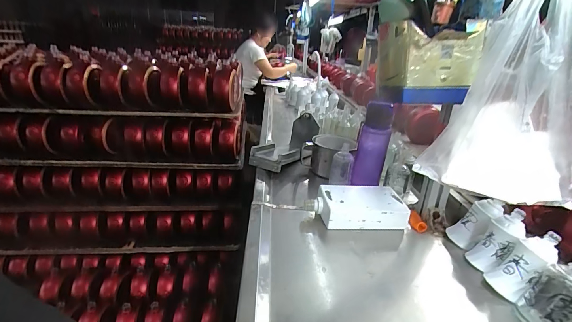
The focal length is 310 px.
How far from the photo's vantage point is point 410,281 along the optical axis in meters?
0.74

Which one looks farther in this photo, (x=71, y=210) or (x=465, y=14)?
(x=71, y=210)

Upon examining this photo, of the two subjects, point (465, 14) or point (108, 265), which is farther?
point (108, 265)

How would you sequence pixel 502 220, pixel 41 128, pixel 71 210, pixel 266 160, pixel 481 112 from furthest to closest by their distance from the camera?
pixel 71 210
pixel 41 128
pixel 266 160
pixel 502 220
pixel 481 112

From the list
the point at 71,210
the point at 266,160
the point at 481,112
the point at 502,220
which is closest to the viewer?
the point at 481,112

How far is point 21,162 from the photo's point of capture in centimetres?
101.8

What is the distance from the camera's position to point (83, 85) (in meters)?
0.94

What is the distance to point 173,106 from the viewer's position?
0.97 metres

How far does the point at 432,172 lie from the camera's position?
499 mm

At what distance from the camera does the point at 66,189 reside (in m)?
1.08

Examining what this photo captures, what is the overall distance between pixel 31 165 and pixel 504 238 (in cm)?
131.2

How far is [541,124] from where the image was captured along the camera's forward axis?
0.43 metres

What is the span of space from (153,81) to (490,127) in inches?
35.26

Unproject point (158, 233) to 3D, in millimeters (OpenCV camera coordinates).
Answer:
(-486, 274, 1182)

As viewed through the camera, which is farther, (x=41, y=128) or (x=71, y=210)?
(x=71, y=210)

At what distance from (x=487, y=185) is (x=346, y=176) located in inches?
14.07

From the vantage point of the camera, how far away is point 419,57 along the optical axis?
0.53m

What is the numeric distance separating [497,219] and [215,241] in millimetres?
913

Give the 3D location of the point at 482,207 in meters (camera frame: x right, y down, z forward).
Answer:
(0.376, 0.089, 0.596)

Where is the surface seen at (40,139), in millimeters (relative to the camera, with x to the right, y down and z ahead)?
(-785, -68, 997)

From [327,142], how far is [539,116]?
1.799ft

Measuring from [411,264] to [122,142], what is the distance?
36.55 inches

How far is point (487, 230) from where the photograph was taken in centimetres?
57.1
